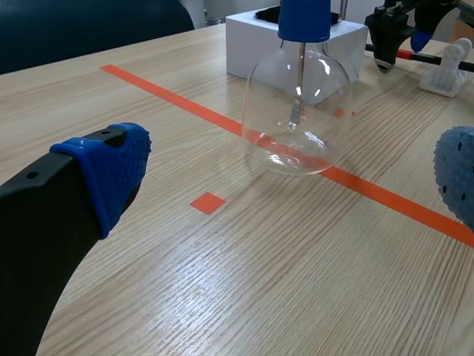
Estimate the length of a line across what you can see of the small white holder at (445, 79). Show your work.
Actual size ≈ 7.7 cm
Edges: (436, 92), (463, 38)
Size in the image = √((463 − 436)² + (92 − 38)²) = 60 px
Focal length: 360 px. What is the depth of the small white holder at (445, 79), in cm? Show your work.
Depth = focal length × actual size ÷ size in the image = 360 × 7.7 ÷ 60 = 46.2 cm
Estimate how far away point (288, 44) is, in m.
0.271
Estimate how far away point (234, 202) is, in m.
0.274
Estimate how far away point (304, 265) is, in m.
0.225
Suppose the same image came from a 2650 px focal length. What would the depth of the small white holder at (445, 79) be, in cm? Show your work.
Depth = focal length × actual size ÷ size in the image = 2650 × 7.7 ÷ 60 = 340.1 cm
